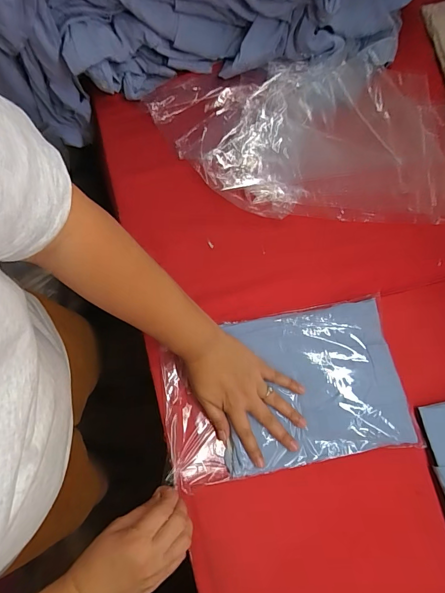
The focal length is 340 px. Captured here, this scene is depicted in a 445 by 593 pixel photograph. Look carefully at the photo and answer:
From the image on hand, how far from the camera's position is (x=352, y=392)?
46.1cm

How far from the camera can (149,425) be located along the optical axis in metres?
1.285

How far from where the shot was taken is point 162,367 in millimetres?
491

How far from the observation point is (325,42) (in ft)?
1.962

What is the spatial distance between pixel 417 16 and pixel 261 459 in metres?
0.881

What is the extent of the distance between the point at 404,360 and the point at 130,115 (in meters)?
0.610

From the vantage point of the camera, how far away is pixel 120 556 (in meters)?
0.347

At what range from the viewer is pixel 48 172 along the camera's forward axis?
250 mm

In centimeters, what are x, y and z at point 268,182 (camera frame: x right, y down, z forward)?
(7.5, -18.4, 56.6)

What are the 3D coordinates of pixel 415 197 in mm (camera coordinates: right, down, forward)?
(324, -165, 586)

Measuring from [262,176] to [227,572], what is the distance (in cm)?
59.7

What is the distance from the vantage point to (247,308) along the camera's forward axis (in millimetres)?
524

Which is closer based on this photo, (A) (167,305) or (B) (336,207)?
(A) (167,305)

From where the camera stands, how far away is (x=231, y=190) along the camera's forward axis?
0.563 meters

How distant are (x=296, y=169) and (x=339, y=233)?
0.126m

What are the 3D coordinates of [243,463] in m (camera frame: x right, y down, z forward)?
(0.029, 0.227, 0.452)

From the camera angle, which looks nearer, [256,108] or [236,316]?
[236,316]

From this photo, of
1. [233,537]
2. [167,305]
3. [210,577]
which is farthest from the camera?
[233,537]

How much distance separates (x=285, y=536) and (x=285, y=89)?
72.7 centimetres

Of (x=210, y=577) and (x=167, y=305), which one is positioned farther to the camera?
(x=210, y=577)

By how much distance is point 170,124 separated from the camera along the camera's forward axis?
60.0cm

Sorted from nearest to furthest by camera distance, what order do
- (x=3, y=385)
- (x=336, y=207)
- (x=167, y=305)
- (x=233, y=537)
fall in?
1. (x=3, y=385)
2. (x=167, y=305)
3. (x=233, y=537)
4. (x=336, y=207)

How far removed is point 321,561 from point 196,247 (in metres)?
0.520
